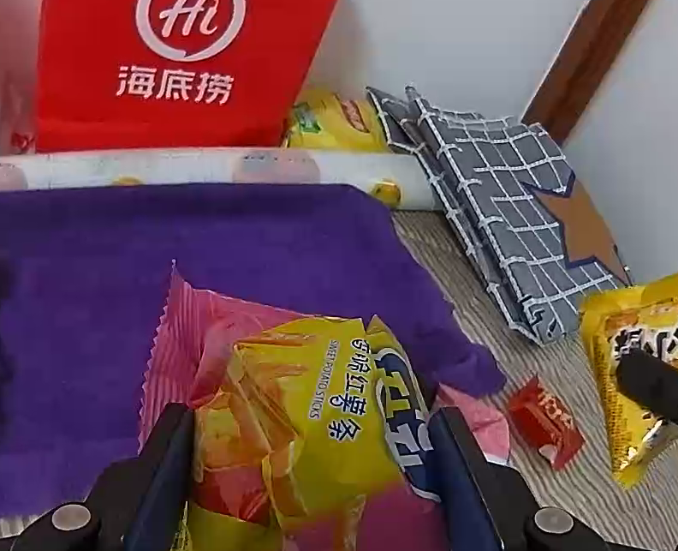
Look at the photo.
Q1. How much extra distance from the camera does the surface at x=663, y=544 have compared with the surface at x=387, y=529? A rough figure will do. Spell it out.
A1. ten inches

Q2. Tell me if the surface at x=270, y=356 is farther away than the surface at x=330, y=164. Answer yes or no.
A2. no

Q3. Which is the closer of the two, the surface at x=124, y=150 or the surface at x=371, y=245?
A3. the surface at x=124, y=150

